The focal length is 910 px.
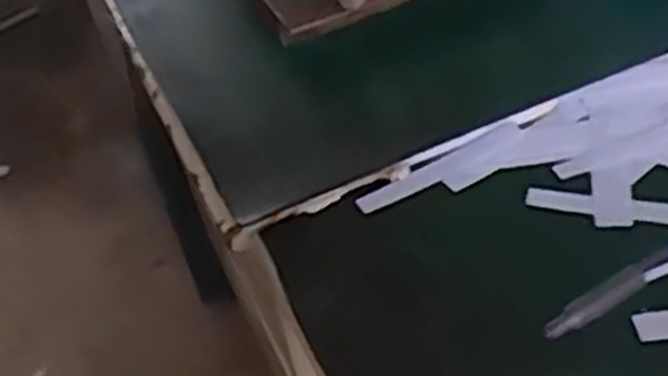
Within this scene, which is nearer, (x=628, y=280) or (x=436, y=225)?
(x=628, y=280)

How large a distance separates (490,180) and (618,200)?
7.5cm

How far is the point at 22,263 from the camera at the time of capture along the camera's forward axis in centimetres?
162.8

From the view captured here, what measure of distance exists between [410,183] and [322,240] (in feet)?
0.20

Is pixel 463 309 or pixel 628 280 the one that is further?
pixel 463 309

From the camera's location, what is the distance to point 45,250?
1606 millimetres

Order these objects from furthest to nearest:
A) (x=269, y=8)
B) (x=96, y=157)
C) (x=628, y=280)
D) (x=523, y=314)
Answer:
1. (x=96, y=157)
2. (x=269, y=8)
3. (x=523, y=314)
4. (x=628, y=280)

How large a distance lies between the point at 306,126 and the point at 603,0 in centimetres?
23.0

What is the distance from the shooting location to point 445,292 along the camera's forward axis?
0.51 meters

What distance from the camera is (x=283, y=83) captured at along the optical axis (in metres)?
0.59

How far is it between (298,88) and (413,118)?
79mm

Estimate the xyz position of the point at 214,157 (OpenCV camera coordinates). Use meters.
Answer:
(-0.072, -0.019, 0.570)

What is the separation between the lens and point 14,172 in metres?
1.80

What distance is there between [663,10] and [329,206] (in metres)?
0.28

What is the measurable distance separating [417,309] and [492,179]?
0.291ft

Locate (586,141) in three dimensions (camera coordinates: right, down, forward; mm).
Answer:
(153, -28, 542)

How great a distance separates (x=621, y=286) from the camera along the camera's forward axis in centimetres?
29.0

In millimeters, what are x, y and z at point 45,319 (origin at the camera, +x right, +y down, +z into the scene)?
(-492, 227, 1652)

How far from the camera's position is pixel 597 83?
56.9 centimetres

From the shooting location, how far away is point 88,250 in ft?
5.24

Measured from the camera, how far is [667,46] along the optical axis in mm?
590

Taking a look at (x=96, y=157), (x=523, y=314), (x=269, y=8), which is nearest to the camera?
(x=523, y=314)
